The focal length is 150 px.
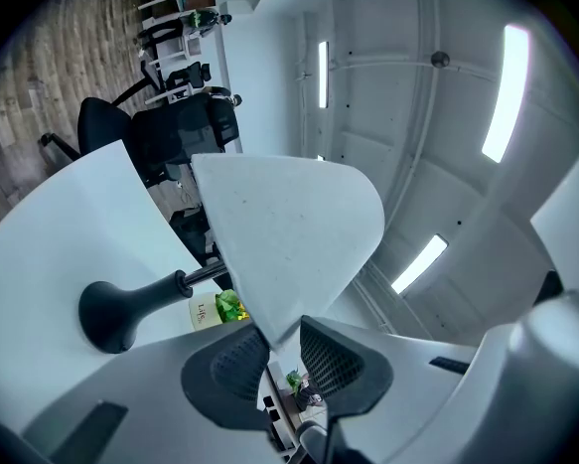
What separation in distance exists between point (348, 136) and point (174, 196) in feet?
11.099

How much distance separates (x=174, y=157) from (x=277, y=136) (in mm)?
3318

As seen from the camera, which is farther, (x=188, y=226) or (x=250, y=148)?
(x=250, y=148)

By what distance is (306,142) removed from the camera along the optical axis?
359.7 centimetres

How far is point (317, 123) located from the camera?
315.6cm

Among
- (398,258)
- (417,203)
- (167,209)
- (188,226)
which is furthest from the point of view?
(398,258)

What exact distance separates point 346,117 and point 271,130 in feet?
5.690

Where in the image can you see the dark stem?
(202, 275)

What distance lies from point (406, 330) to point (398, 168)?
10.098 feet

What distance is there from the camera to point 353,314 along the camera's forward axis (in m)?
2.818

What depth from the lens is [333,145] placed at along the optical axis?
3.011m

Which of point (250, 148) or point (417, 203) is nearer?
point (417, 203)

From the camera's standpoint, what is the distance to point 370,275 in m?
3.033

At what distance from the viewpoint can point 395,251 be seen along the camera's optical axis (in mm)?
2686

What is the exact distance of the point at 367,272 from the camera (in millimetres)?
3095

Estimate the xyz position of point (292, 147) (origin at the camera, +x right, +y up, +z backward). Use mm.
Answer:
(92, 2276, -3805)

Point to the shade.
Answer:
[281,239]

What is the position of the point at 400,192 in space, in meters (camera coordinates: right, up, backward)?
(1.864, 0.689, -2.205)

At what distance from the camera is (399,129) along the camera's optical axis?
5.703 ft
